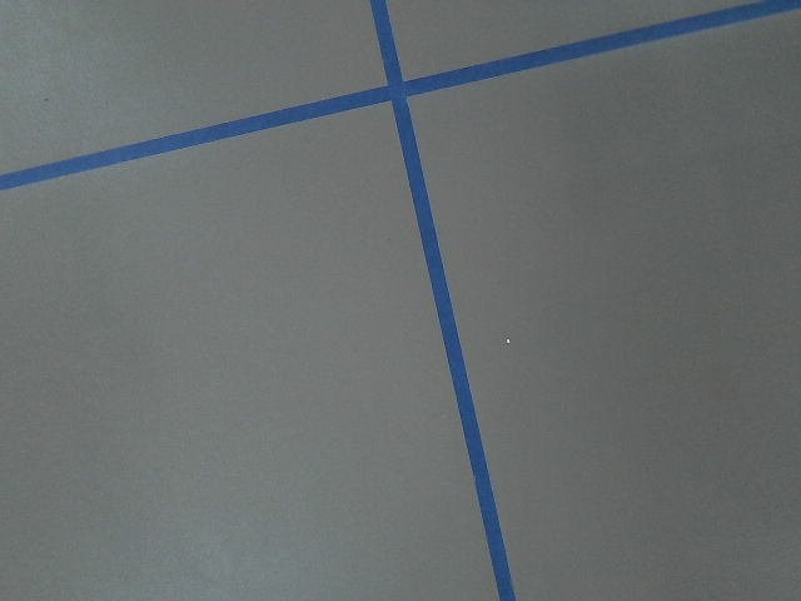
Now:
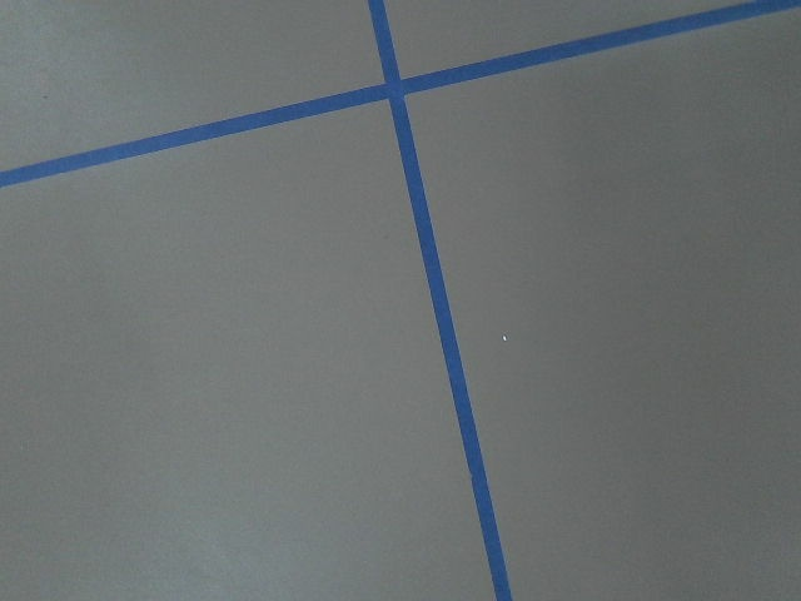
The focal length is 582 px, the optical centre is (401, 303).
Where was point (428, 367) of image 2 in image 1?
[431, 370]
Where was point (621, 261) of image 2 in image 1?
[625, 263]
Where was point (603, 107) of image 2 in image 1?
[607, 108]
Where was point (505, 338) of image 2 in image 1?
[508, 341]
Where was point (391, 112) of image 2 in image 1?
[393, 113]
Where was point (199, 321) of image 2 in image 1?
[202, 324]
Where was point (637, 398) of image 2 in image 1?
[641, 401]
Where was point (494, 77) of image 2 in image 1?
[498, 78]
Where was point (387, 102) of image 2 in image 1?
[390, 103]
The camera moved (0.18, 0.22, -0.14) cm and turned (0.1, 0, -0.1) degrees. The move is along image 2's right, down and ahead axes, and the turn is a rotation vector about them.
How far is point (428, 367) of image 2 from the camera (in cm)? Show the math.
Match in image 1: (431, 370)
Lens distortion: small
With the camera's turn undone = (431, 370) rotated by (-0.1, 0, 0.1) degrees = (431, 371)
Shift in y = 371 − 367 = 4 px, too small to triangulate
Depth by eye ≈ 37.8 cm
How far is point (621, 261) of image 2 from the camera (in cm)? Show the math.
Match in image 1: (625, 263)
Lens distortion: small
With the camera's turn undone = (625, 263) rotated by (-0.1, 0, 0.1) degrees = (625, 264)
Shift in x = 625 − 621 = 4 px, too small to triangulate
Depth by eye ≈ 37.2 cm
